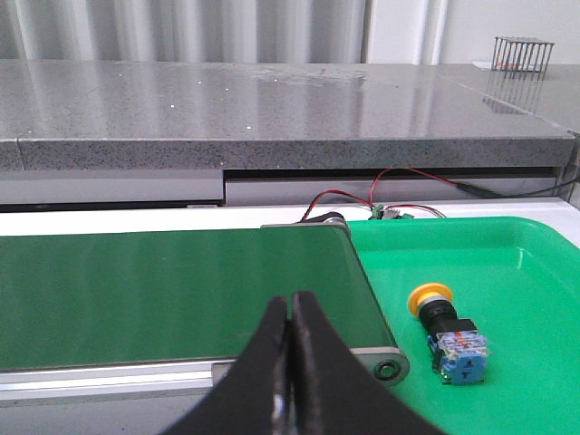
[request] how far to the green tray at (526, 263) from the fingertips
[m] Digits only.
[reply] 0.432
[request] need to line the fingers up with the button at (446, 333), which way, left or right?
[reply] right
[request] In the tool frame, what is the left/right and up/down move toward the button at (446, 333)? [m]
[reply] 0.113 to the right and 0.133 down
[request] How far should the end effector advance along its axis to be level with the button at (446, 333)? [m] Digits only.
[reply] 0.181
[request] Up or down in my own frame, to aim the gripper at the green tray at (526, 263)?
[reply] down
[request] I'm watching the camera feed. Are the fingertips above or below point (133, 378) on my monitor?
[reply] above
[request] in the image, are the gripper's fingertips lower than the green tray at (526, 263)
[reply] yes
